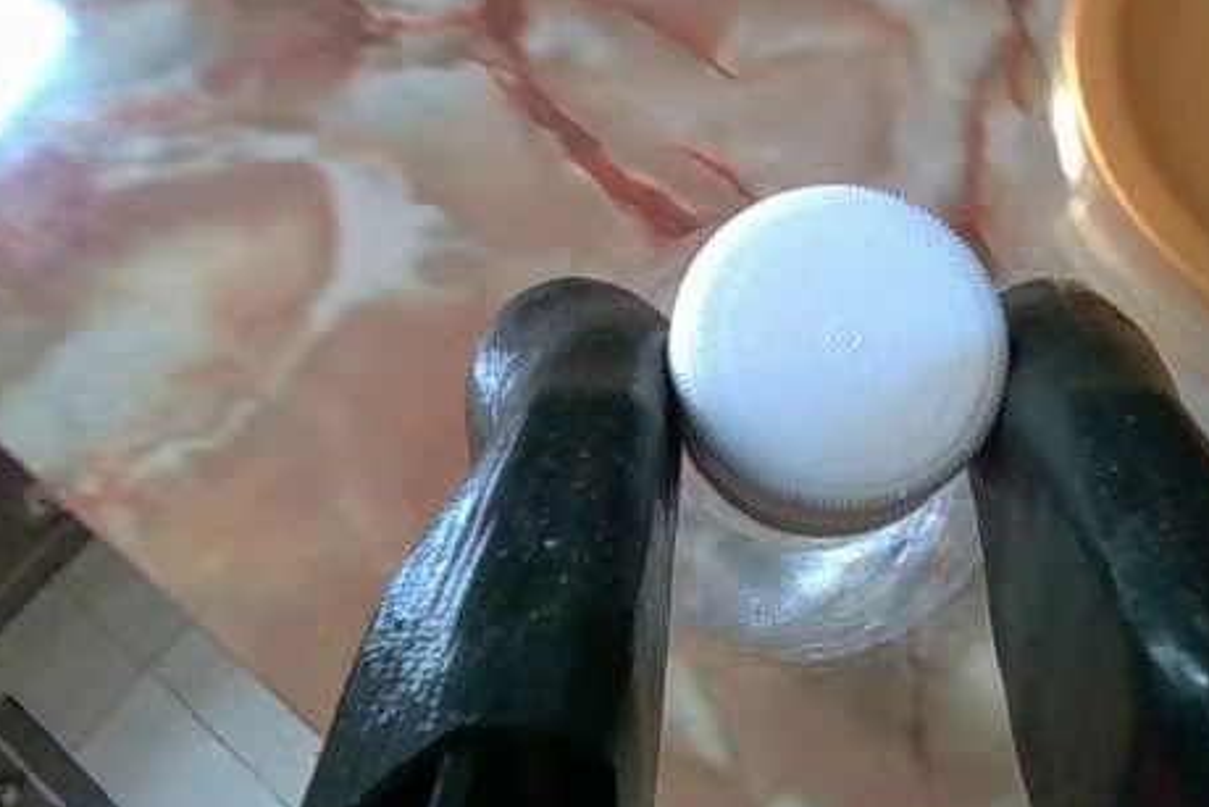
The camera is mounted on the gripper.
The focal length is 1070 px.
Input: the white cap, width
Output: Approx. 2.7 centimeters
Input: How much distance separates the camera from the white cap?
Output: Approx. 8.7 centimeters
